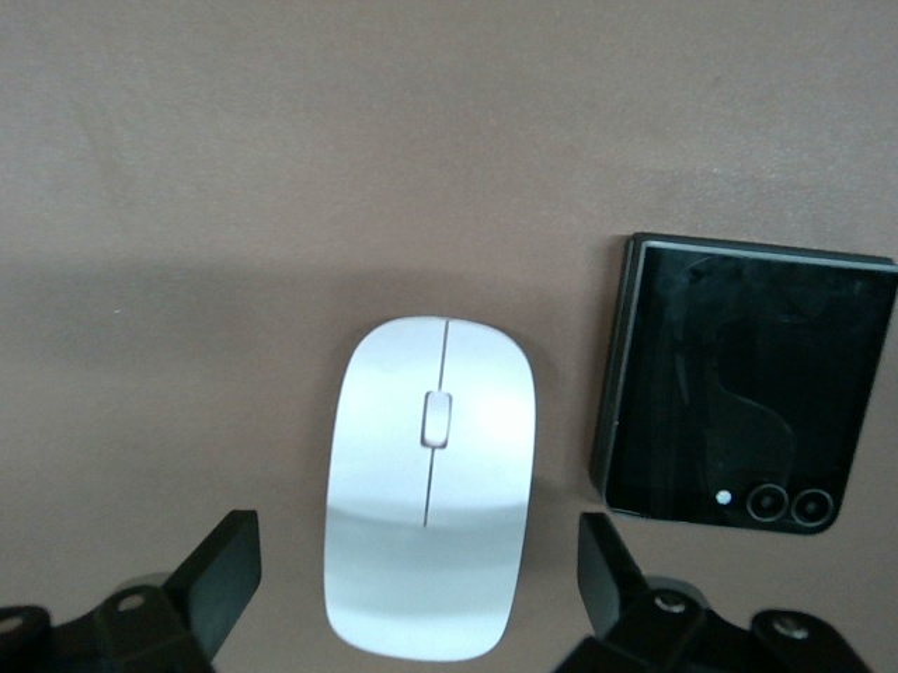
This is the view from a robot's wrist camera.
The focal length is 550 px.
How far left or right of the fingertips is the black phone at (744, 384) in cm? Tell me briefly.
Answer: It comes to 9.0 cm right.
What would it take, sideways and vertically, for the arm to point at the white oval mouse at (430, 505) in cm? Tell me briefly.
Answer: Move the gripper 0.4 cm right and 1.9 cm up.
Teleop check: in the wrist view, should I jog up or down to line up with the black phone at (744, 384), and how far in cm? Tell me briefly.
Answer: Just 5.2 cm up.
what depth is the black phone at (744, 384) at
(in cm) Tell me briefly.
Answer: That's 14.7 cm.
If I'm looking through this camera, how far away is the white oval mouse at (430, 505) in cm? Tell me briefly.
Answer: It's 14.8 cm away.
